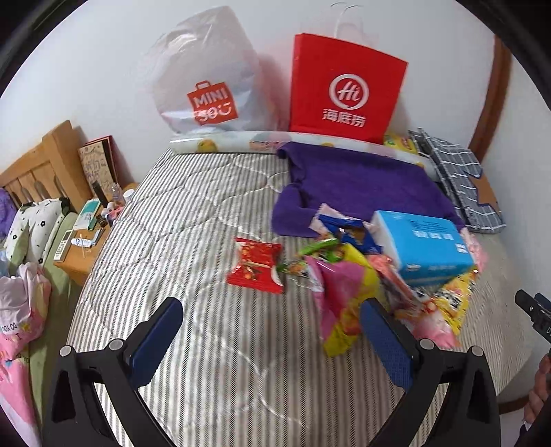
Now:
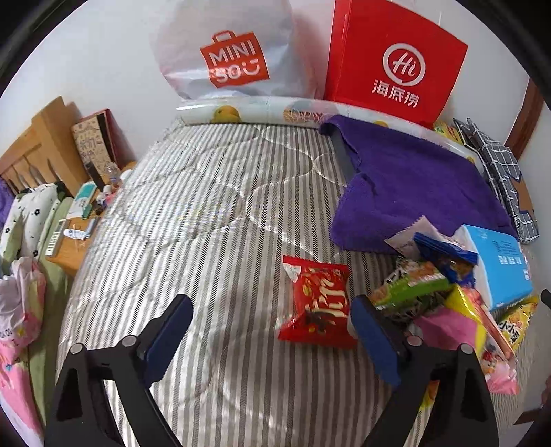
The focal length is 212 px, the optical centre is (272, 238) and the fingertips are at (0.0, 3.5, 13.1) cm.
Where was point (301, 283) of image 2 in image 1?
[243, 249]
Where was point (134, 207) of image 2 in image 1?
[141, 212]
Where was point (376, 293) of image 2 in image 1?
[295, 257]
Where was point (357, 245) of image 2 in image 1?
[290, 231]
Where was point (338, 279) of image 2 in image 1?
[268, 248]
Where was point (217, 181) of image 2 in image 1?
[199, 195]
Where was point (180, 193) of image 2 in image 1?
[173, 203]
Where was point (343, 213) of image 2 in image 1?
[277, 210]
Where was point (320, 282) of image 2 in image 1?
[255, 249]
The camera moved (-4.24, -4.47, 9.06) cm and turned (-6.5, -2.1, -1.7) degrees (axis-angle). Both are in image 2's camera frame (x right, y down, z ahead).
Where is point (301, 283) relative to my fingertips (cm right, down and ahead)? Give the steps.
Match in image 1: (243, 249)
Lens distortion: small
Corrected for the turn = (243, 249) rotated by (6.5, 2.1, 1.7) degrees = (251, 224)
Disparity in y = 224 - 283 = -59 px
Pixels from centre = 224 - 238 = -14 px
Depth = (focal length * move down - pixels from centre * move ahead) / disparity = (212 * (-4.47) - (-14) * 9.06) / (-59) = (-947.64 - (-126.84)) / (-59) = -820.8 / (-59) = 13.9 cm
Right of the camera = (x - centre x) * depth / focal length = (301 - 272) * 13.9 / 212 = 1.9 cm
Down from the camera = (y - centre y) * depth / focal length = (283 - 238) * 13.9 / 212 = 3.0 cm
From the fingertips = (right, down, depth) - fingertips = (1.9, 3.0, 13.9) - (0.0, 3.5, 13.1) = (1.9, -0.5, 0.8) cm
Between the fingers? maybe
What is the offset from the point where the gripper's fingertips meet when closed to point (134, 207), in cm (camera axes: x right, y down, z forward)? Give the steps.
Match in image 1: (141, 212)
Lens distortion: large, but it mostly cancels out here
Corrected for the turn = (141, 212) rotated by (6.5, 2.1, 1.7) degrees = (150, 184)
Disparity in y = 184 - 207 = -23 px
Pixels from centre = 184 - 238 = -54 px
Depth = (focal length * move down - pixels from centre * move ahead) / disparity = (212 * (-4.47) - (-54) * 9.06) / (-23) = (-947.64 - (-489.24)) / (-23) = -458.4 / (-23) = 19.9 cm
Right of the camera ≈ -15.3 cm
Down from the camera ≈ -3.6 cm
From the fingertips = (right, down, depth) - fingertips = (-15.3, -3.6, 19.9) - (0.0, 3.5, 13.1) = (-15.3, -7.1, 6.8) cm
Between the fingers? no
